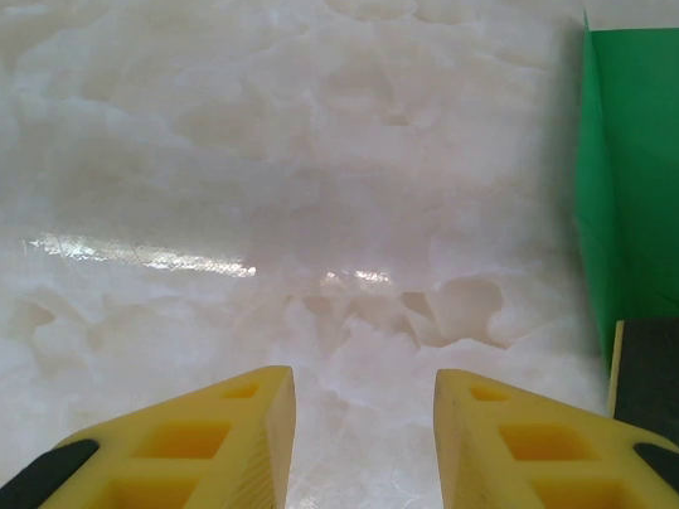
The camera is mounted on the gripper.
### How far are the pincers' tips from the green sheet at (x=674, y=207)? (in cm) Tell me briefly.
17.0 cm away.

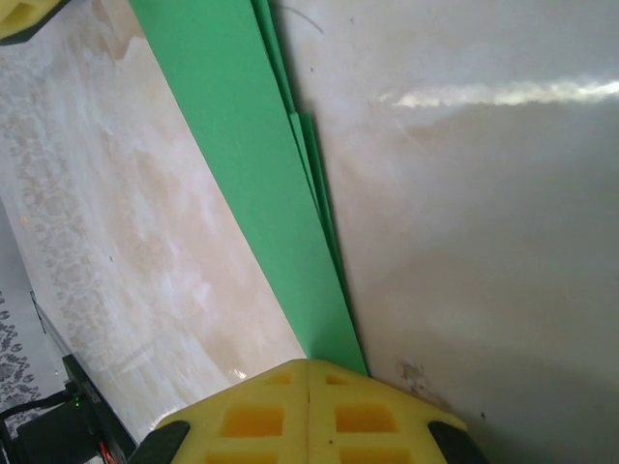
### How far are the pincers' tips from the green paper at (x=207, y=45)? (in cm) Tell me briefly.
8.1 cm away.

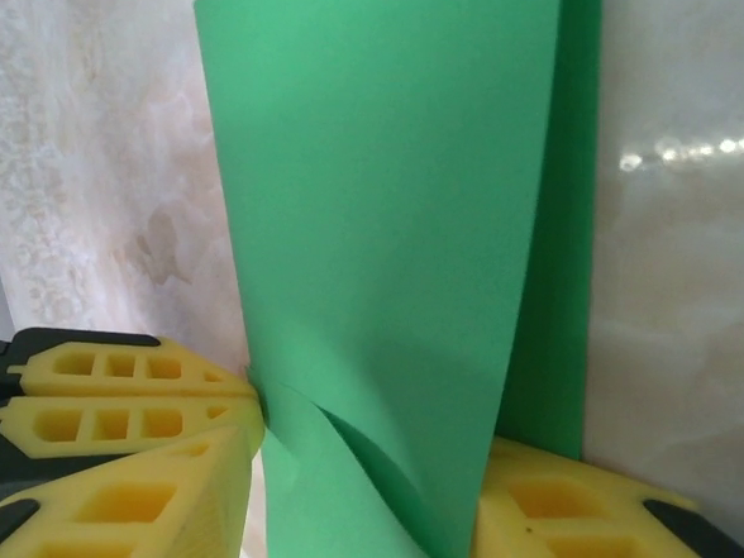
### How far are the pincers' tips from the green paper at (x=543, y=400)? (in cm) Tell me briefly.
3.7 cm away.

